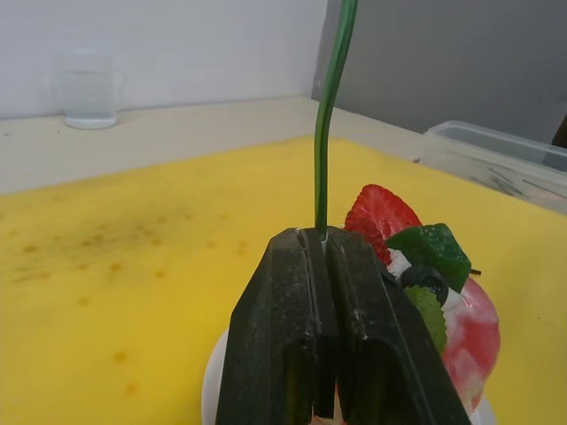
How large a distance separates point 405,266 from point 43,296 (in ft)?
0.64

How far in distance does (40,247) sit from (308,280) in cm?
23.1

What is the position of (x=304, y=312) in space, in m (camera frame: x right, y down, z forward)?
(0.003, 0.017, 0.061)

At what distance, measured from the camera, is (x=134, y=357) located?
167 millimetres

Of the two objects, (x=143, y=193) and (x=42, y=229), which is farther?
(x=143, y=193)

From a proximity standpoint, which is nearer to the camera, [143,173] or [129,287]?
[129,287]

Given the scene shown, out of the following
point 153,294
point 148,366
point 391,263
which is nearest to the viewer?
point 391,263

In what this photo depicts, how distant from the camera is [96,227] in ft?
0.83

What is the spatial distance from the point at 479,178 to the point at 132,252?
16.80 inches

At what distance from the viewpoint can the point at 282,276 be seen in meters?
0.07

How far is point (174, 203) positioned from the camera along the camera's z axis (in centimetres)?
29.7

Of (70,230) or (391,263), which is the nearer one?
(391,263)

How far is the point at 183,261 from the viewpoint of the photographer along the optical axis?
0.764 ft

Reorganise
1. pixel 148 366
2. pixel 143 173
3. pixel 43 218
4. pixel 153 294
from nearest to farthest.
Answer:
pixel 148 366
pixel 153 294
pixel 43 218
pixel 143 173

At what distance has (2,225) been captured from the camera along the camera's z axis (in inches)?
9.54

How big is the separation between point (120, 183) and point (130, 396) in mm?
213

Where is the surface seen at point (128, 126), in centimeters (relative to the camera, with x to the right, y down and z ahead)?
(-21.5, -12.1, 47.8)

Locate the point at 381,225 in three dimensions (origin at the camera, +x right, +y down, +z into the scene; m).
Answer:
(0.034, 0.004, 0.124)

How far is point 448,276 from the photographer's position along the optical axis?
0.11 meters

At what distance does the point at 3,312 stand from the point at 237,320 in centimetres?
18.3

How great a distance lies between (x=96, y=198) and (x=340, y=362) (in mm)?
285

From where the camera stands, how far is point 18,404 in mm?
141

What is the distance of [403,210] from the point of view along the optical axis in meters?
0.13
